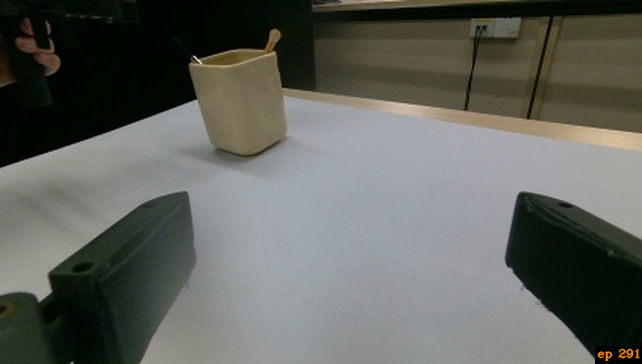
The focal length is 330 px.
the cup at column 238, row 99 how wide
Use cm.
9.9

